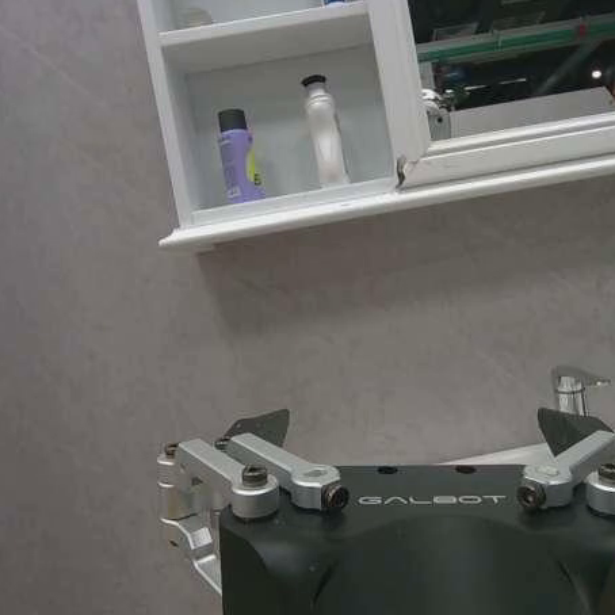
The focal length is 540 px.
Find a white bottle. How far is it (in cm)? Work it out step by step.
Position in the image: (325, 133)
Edges: (315, 81), (335, 185)
Size in pixels = sqrt((335 - 315)**2 + (185 - 81)**2) = 106 px
Actual size ~ 13.4 cm
Depth = focal length * actual size / size in pixels = 540 * 13.4 / 106 = 68.3 cm
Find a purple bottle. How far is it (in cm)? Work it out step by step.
Position in the image: (237, 155)
Edges: (227, 110), (247, 200)
Size in pixels = sqrt((247 - 227)**2 + (200 - 110)**2) = 92 px
Actual size ~ 11.5 cm
Depth = focal length * actual size / size in pixels = 540 * 11.5 / 92 = 67.5 cm
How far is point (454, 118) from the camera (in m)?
0.679
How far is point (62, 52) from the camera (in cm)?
73.5
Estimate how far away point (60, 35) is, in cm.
73.4
